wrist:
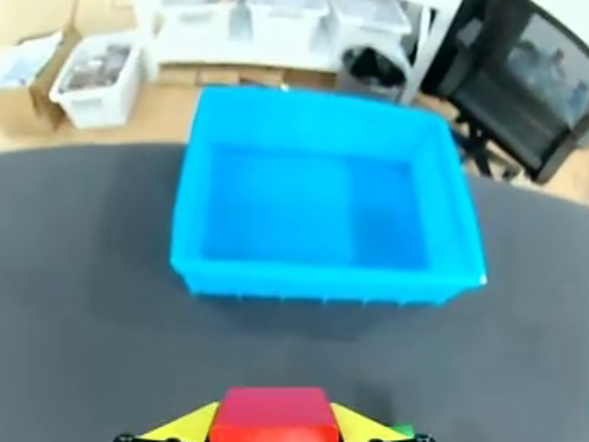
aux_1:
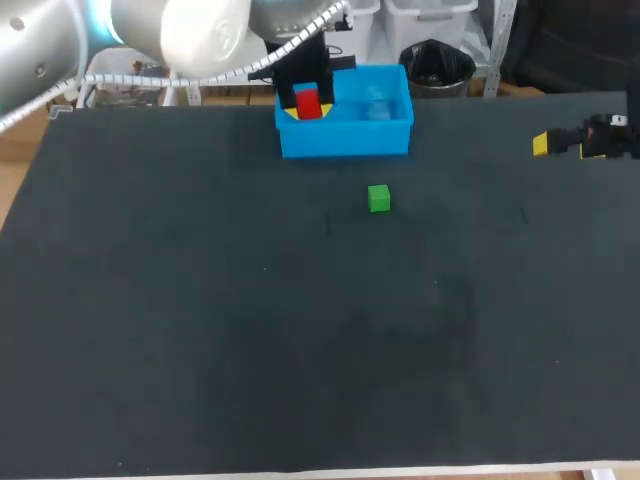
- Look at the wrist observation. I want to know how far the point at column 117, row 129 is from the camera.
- Approx. 126 cm.
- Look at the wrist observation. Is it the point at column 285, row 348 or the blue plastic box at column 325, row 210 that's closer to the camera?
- The point at column 285, row 348.
